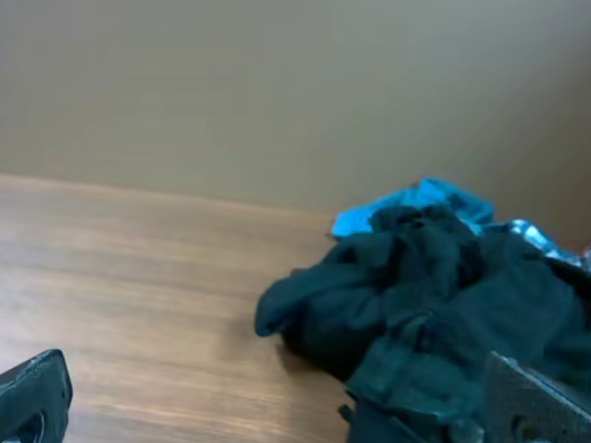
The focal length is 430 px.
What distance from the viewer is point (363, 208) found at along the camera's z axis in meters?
0.605

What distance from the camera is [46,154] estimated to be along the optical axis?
619 mm

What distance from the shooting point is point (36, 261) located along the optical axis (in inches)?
17.47

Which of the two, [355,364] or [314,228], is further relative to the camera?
[314,228]

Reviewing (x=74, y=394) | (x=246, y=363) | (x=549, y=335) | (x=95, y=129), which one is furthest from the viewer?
(x=95, y=129)

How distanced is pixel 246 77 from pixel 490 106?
1.050ft

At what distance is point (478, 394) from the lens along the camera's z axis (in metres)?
0.232

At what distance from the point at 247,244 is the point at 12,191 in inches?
13.87

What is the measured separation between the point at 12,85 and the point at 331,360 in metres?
0.569

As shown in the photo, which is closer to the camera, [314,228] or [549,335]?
[549,335]

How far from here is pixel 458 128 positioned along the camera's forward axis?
0.573 meters

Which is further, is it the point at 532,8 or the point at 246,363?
the point at 532,8

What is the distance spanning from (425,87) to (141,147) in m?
0.397

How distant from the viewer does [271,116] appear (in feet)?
1.895

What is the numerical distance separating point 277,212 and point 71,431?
1.279 feet

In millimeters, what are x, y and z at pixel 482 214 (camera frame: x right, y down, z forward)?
(253, -10, 586)

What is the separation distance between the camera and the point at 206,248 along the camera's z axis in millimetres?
503

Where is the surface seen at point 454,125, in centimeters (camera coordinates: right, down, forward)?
(21.1, -12.7, 57.1)

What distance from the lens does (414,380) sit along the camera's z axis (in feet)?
0.802

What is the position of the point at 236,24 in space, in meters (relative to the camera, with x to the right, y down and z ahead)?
(-0.074, -0.246, 0.527)

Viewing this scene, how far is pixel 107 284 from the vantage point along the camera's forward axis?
0.422 meters

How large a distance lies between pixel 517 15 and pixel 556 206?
0.272m

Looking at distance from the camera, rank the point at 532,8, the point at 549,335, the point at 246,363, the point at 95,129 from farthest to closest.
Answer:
the point at 95,129 → the point at 532,8 → the point at 246,363 → the point at 549,335
